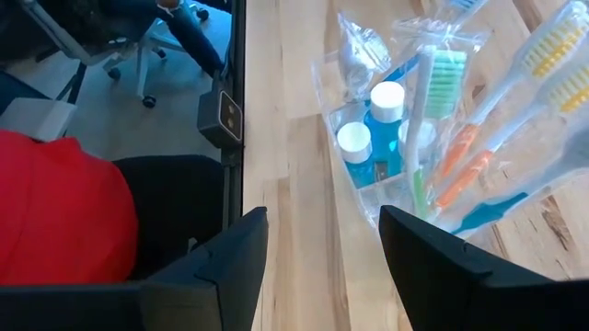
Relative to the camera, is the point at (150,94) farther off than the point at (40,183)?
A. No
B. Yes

B

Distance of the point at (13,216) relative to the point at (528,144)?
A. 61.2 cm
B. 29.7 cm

A

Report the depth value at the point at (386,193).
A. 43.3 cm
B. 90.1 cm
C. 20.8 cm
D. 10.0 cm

C

